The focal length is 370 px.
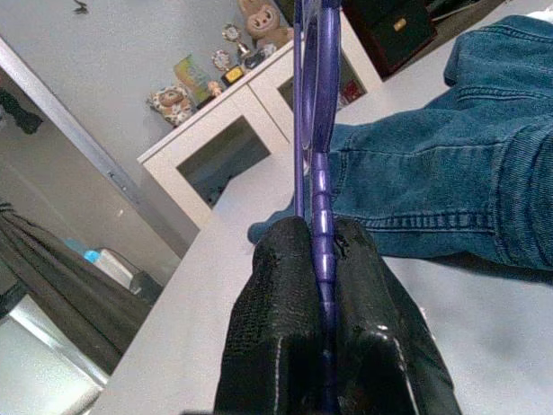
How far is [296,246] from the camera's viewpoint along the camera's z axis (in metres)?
0.075

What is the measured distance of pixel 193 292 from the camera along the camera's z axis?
0.494 m

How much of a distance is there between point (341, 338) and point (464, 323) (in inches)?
6.75

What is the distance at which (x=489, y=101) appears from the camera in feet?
0.956

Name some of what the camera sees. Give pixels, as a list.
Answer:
- hanger (321,128)

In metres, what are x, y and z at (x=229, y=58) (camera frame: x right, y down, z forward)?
(-0.168, -0.535, 1.320)

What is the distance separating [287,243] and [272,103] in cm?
103.8

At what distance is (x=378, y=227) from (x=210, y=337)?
8.01 inches

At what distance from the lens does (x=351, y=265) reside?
0.072m

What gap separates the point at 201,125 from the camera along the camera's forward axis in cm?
101.9

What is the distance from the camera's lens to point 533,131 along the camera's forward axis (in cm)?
16.2

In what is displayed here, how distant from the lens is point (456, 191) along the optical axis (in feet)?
0.662

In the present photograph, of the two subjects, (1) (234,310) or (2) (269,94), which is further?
(2) (269,94)

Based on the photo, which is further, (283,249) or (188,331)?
(188,331)

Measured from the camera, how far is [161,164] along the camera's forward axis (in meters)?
1.002

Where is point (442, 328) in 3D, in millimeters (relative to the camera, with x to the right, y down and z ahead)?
(95, 69, 206)

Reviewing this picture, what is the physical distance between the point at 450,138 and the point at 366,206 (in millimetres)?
104

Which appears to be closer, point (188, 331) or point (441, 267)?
point (441, 267)
